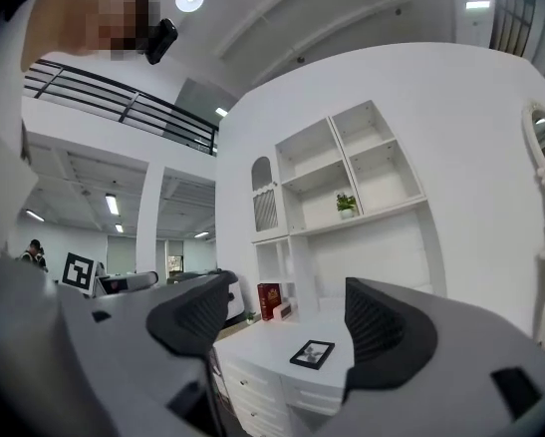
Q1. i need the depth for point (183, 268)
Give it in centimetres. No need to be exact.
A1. 605

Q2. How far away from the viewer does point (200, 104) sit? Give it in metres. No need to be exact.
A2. 2.90

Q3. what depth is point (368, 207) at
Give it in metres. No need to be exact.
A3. 0.80

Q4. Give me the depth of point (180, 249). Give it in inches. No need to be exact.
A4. 246

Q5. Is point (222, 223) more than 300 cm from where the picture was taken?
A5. No.

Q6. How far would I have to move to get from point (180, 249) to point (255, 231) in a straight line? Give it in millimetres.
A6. 6754

